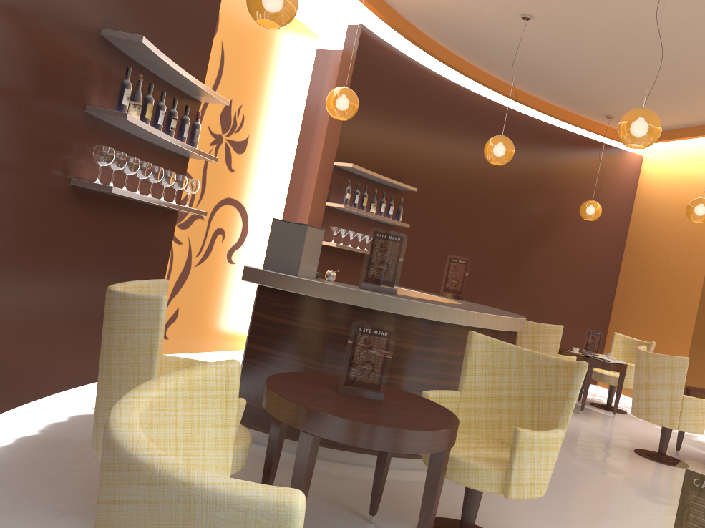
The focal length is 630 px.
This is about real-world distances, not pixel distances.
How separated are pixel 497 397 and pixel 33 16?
300 cm

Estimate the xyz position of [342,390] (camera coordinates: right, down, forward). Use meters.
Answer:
(-0.04, 0.56, 2.83)

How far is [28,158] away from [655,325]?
28.4 ft

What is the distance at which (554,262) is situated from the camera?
9.54 metres

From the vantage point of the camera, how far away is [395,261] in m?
4.19

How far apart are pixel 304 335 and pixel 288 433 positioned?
2.04ft

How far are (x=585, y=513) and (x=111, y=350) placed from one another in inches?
124

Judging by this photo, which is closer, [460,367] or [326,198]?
[460,367]

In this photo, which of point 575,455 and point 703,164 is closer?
point 575,455

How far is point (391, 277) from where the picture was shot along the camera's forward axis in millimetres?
4194

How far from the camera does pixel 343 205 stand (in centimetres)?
674

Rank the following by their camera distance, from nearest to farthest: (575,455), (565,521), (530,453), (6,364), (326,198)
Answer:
(530,453), (6,364), (565,521), (575,455), (326,198)

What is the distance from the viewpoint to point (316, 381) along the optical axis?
298 cm

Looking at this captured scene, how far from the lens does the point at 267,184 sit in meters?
7.16

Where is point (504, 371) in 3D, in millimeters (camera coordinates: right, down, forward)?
(839, 596, 3512)

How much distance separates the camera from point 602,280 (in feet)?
32.6

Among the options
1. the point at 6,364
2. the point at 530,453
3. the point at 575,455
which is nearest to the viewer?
the point at 530,453

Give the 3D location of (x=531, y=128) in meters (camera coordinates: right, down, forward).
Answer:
(2.57, -1.95, 9.11)

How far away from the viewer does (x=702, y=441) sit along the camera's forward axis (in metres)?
7.51

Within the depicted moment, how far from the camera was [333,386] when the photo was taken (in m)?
2.94

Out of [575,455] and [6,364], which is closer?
[6,364]

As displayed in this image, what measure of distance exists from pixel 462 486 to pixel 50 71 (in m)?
3.35

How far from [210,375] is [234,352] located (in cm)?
597
